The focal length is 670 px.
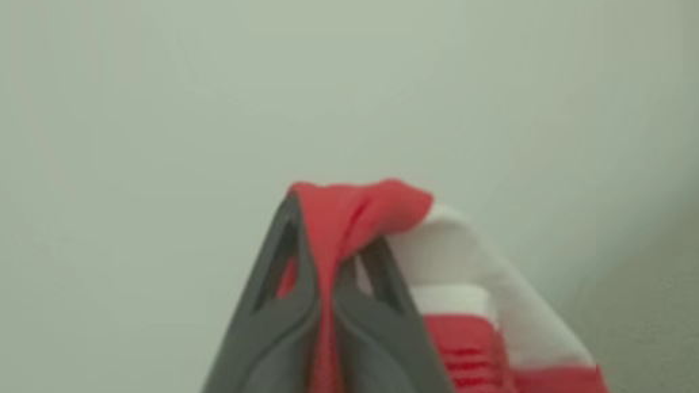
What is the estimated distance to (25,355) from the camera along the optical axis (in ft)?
2.122

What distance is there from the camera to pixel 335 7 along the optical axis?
0.788 m

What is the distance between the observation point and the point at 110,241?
2.229 feet

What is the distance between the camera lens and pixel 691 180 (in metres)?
1.178

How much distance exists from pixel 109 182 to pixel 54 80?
0.114 meters

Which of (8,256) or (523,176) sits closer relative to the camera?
(8,256)

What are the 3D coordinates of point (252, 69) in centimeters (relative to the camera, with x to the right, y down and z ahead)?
(-11.0, -14.3, 74.2)

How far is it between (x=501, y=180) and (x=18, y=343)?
633mm

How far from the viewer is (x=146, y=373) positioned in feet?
2.329

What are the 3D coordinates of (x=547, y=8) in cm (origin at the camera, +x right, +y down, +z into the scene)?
(29.5, -27.8, 97.2)

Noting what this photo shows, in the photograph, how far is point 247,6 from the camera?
731 mm

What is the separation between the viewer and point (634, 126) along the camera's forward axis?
1.090 meters

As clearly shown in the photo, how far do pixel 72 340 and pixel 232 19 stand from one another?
372mm

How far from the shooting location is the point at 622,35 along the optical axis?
1062 millimetres

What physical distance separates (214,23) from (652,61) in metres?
0.765

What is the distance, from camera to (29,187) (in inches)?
25.01

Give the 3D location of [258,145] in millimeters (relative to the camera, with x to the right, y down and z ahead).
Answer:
(-104, -57, 753)

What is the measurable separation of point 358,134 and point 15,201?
389 millimetres

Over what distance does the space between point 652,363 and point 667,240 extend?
0.247m

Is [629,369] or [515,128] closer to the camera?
[629,369]
